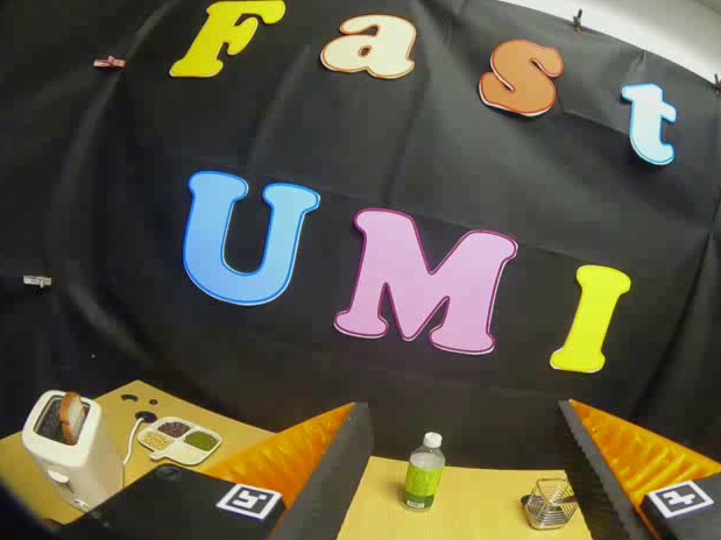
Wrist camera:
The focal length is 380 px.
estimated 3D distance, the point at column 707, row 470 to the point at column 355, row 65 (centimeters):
100
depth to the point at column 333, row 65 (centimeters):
83
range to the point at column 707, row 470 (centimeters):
6
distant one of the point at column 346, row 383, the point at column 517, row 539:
point at column 346, row 383
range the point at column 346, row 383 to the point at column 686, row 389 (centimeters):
89
